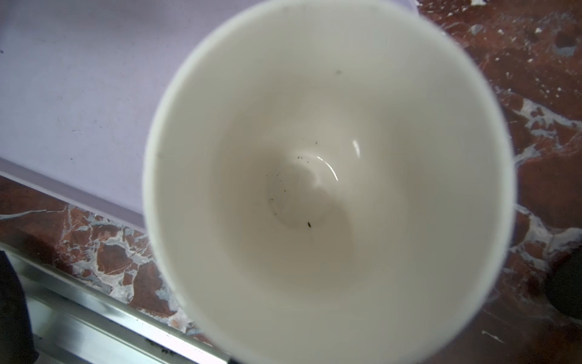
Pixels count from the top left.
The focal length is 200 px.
Input: Measure how far the spot at (509, 40) and the spot at (157, 317) are from each other. (Unit: inches)
Output: 13.2 inches
Input: Looking at this photo, what's the depth of the spot at (157, 317), in inches?
Output: 5.9 inches
Input: What depth does the camera see the spot at (175, 32) at, in inches?
Output: 6.4 inches
